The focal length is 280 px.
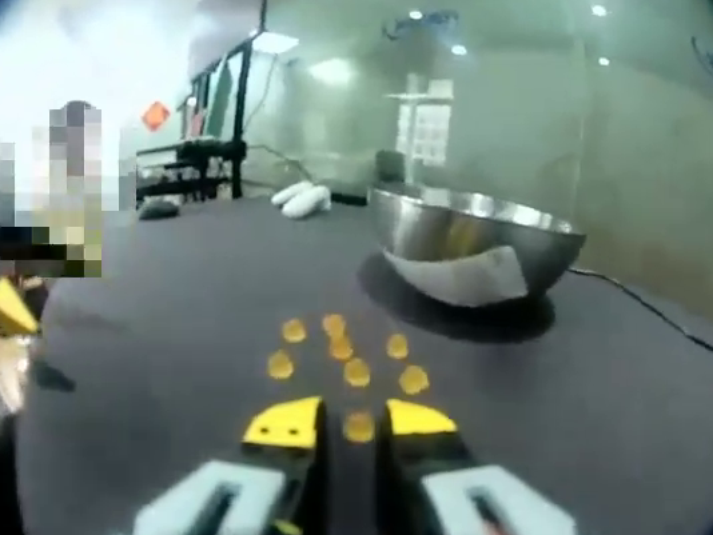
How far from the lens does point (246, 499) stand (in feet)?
0.142

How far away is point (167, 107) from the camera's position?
254.0cm

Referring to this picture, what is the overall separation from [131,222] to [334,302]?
513 millimetres

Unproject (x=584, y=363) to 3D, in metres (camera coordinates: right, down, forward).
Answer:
(0.179, 0.074, 0.156)

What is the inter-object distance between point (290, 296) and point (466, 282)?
140 millimetres

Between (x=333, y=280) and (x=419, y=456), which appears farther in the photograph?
(x=333, y=280)

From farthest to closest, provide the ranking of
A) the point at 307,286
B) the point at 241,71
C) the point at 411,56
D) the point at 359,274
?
the point at 241,71, the point at 411,56, the point at 359,274, the point at 307,286

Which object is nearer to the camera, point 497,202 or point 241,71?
point 497,202

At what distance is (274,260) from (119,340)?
0.613ft

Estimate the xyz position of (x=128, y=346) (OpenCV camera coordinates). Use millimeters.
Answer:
(-154, 53, 138)

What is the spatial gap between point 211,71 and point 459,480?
1.048 meters

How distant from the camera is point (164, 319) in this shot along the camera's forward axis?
0.174m

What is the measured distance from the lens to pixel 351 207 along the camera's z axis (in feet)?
2.147

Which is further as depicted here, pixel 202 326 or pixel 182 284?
pixel 182 284

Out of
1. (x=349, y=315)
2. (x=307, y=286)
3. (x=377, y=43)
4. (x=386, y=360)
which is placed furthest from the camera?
(x=377, y=43)

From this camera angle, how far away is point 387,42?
1.918ft

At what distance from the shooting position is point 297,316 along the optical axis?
201 millimetres

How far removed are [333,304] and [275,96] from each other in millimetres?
1179

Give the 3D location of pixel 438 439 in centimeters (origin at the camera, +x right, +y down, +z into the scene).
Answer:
(2.5, 5.3, 7.2)

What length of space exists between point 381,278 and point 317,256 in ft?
0.281

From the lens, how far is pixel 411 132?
2.082 feet

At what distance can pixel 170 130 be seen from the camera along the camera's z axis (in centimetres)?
271.4

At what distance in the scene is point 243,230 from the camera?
410 millimetres
